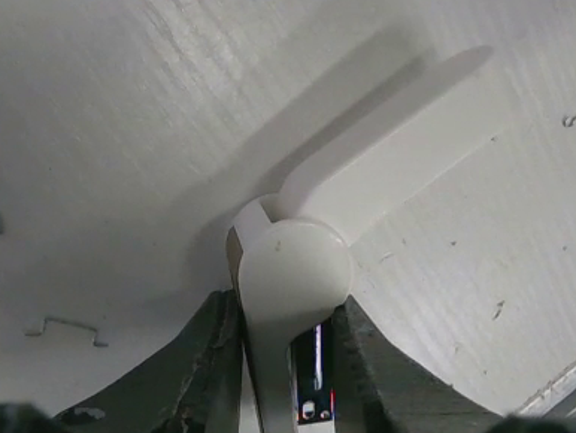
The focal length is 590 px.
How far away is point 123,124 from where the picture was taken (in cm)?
13.5

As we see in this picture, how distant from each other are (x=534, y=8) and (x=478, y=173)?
0.155 feet

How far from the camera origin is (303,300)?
129 millimetres

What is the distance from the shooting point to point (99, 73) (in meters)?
0.13

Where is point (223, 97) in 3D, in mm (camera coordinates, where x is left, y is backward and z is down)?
(15, -140, -28)

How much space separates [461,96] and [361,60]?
3.2 centimetres

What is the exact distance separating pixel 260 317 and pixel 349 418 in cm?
4.2

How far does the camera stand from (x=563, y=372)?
0.664 feet

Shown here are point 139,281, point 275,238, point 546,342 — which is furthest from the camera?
point 546,342

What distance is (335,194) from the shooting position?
0.13 metres

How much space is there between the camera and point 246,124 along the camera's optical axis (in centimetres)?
14.4

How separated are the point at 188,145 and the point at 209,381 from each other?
2.67 inches

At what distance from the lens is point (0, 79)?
0.12 m

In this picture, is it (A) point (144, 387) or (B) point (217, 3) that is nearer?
(A) point (144, 387)

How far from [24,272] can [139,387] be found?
0.07 m

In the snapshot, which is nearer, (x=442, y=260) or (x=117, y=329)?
(x=117, y=329)

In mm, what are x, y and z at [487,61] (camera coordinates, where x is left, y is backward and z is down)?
(-43, -127, -33)

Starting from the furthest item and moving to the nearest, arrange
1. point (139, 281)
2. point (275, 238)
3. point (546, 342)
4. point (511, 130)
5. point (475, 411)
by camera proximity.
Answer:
point (546, 342) → point (511, 130) → point (139, 281) → point (275, 238) → point (475, 411)

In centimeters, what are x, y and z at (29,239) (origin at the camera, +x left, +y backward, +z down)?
(6.0, -13.4, 0.5)

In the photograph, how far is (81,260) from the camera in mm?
139

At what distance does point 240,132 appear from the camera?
14.4cm

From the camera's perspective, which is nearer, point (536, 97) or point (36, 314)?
point (36, 314)

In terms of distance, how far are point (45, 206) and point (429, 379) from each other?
93 mm
